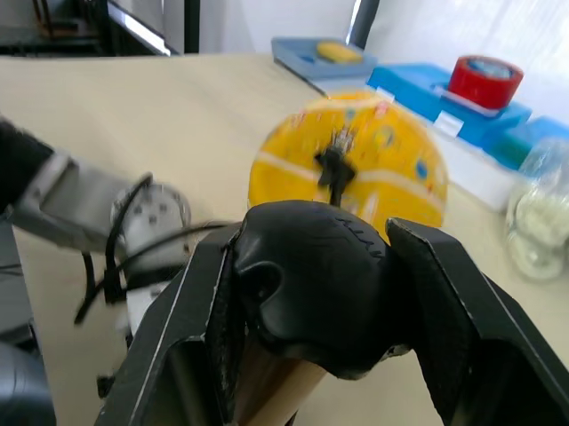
Please report how much more distance separates the camera from the point at (302,74) than from the point at (284,343). Give it in inches. -> 25.5
From the camera's point of view, which is nearer: the point at (356,76) or the point at (218,280)? -> point at (218,280)
The point at (68,165) is how far from the camera (inches)? -> 9.5
How much further away from here is the point at (362,18) than the point at (428,282) (inches)? -> 33.0
